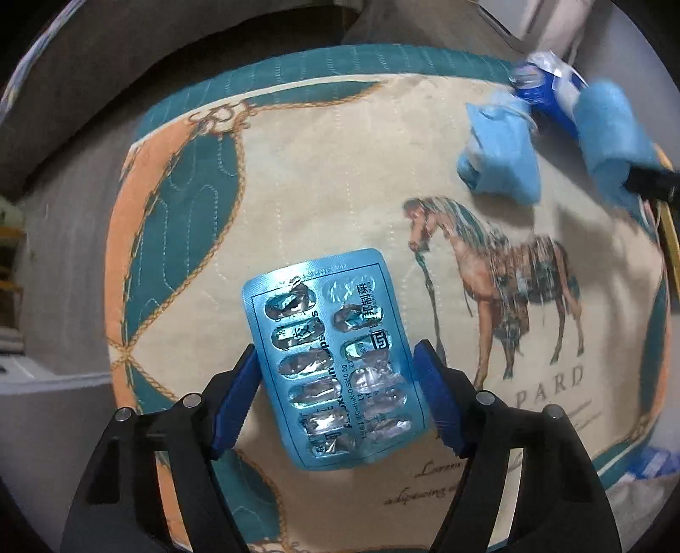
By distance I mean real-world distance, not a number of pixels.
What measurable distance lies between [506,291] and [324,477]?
13.8cm

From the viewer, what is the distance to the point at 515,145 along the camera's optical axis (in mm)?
102

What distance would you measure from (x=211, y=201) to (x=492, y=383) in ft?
0.606

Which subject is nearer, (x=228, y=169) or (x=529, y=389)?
(x=529, y=389)

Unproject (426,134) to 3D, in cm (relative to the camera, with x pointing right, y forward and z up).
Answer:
(5.3, 13.6, 9.0)

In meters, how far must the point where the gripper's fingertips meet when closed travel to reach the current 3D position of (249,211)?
0.088

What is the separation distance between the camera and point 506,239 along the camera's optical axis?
125mm

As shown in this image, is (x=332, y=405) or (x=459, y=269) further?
(x=459, y=269)

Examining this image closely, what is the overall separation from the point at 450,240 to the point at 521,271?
0.157 feet

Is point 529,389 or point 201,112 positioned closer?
point 529,389

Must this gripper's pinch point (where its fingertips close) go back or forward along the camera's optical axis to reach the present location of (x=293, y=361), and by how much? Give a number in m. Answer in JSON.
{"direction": "back", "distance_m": 0.026}

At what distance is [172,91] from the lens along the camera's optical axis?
148 mm

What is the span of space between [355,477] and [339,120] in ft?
0.660

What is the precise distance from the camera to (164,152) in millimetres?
137

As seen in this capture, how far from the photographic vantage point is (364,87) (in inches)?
5.44

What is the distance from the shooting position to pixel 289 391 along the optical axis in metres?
0.102

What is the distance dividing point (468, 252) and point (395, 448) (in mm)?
103

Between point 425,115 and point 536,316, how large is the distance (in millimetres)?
140

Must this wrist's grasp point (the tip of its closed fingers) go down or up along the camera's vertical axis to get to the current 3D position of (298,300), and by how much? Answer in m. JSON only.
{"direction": "up", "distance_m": 0.027}

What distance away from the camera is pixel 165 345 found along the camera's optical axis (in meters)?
0.121

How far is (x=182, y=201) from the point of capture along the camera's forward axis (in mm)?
134

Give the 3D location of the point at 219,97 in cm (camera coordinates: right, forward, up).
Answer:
(-8.8, 13.9, 13.2)

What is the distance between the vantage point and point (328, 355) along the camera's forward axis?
0.106 m

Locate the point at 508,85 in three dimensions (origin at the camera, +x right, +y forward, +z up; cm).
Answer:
(13.7, 13.4, 16.0)

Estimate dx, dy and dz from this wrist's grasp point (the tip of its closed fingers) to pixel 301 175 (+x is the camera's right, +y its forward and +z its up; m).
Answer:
(-0.021, 0.004, 0.093)
